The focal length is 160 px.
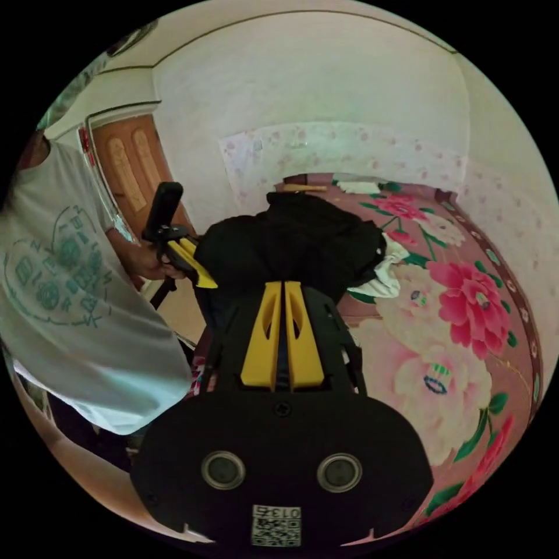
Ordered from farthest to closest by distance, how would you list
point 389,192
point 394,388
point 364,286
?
point 389,192
point 364,286
point 394,388

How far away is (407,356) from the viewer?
380 mm

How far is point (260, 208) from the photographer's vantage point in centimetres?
188.6

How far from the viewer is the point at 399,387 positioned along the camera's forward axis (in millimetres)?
328

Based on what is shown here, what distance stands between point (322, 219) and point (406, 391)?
83.5cm

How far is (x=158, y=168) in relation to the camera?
1506 millimetres

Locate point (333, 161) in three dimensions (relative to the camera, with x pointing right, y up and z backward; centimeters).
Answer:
(51.0, 118.0, -128.9)

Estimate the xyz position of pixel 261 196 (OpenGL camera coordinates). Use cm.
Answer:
(-23.5, 102.2, -177.2)

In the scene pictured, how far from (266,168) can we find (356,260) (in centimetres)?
153.1

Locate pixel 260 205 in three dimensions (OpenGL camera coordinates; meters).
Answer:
(-0.257, 0.945, -1.867)

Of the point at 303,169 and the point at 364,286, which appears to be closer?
the point at 364,286

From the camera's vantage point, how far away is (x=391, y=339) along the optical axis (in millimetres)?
427

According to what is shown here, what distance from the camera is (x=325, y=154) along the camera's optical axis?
4.146 ft

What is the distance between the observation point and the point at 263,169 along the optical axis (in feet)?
5.01

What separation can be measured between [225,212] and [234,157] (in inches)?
30.15

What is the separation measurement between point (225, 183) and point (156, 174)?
105.3 cm

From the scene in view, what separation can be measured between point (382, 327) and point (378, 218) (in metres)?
0.79

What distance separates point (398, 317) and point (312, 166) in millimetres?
1585

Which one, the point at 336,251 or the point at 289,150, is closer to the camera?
the point at 336,251

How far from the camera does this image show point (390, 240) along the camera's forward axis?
2.183ft

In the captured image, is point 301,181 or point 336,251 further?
point 301,181

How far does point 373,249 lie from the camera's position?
1.972ft

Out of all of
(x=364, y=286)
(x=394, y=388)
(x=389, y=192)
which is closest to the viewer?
(x=394, y=388)
